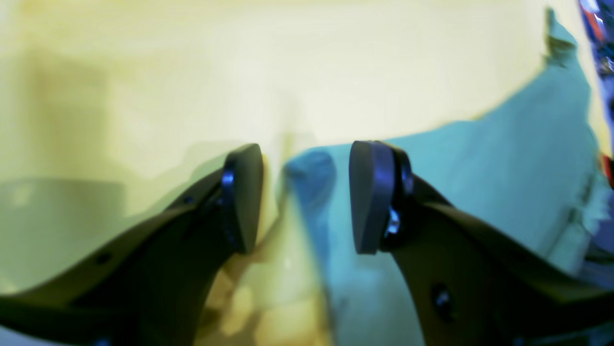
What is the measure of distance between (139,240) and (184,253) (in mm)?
15

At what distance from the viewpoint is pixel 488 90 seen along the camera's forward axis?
240 millimetres

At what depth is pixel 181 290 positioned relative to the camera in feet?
0.243

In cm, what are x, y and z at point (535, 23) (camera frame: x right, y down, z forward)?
(25.3, -17.2, 29.0)

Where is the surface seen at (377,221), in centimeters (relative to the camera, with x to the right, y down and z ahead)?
(2.2, 1.6, 8.9)

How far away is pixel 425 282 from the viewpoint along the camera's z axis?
8.0 cm

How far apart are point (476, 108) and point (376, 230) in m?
0.201

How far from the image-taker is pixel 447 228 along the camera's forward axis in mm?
71

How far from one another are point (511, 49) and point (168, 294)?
1.138 feet

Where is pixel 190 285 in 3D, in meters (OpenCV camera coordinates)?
(-0.037, 0.033, 0.079)

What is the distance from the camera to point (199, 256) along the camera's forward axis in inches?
3.25

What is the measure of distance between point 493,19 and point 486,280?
292 millimetres

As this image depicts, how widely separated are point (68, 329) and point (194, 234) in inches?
1.54

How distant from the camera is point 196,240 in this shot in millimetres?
80

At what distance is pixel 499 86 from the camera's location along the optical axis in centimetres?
24.6

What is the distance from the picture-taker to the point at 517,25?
27.0cm

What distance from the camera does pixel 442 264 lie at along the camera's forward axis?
7.3cm
